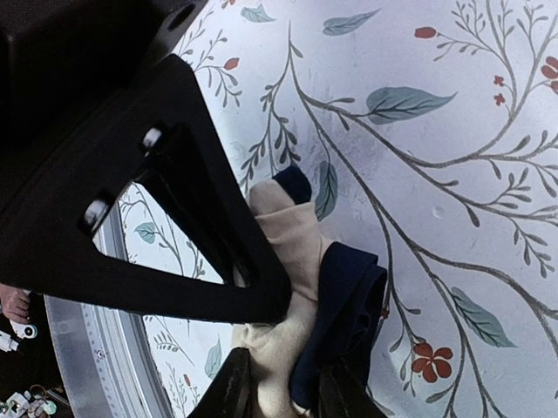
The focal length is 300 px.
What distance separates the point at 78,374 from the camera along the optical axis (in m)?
0.351

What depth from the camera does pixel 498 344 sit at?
0.223ft

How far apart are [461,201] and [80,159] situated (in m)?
0.098

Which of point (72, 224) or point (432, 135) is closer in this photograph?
point (72, 224)

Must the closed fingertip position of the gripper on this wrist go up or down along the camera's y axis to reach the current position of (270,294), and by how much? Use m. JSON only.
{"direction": "up", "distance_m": 0.026}

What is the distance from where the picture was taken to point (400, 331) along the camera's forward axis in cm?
8.9

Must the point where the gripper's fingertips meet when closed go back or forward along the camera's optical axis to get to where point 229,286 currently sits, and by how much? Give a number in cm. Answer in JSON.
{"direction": "back", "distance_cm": 2.0}

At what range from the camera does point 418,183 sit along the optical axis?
0.291 feet

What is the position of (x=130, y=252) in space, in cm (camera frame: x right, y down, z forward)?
(-11.5, 3.6, 20.7)

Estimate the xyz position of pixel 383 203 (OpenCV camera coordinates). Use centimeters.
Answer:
(3.5, -0.1, 9.6)

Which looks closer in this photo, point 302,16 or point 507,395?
point 507,395

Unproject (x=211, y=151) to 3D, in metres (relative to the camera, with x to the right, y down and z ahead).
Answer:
(-0.017, -0.014, 0.073)

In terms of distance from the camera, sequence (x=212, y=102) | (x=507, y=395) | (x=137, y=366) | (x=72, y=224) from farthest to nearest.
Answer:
(x=137, y=366), (x=212, y=102), (x=507, y=395), (x=72, y=224)

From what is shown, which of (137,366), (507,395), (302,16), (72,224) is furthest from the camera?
(137,366)

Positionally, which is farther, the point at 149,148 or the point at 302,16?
the point at 302,16

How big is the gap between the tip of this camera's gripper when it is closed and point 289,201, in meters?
0.054

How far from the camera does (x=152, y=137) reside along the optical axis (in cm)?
6.1

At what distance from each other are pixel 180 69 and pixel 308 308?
0.252 feet

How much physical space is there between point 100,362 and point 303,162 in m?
0.319

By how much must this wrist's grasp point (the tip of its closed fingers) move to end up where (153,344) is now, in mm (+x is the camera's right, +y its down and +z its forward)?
(-93, 47, 91)

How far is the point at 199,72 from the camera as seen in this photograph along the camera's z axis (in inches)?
6.47

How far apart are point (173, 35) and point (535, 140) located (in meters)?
0.102

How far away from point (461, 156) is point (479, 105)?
1.8cm

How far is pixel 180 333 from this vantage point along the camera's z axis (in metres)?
0.163

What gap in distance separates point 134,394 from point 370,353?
0.235 metres

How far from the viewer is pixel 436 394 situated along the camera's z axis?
0.078 m

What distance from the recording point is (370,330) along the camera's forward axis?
0.306 feet
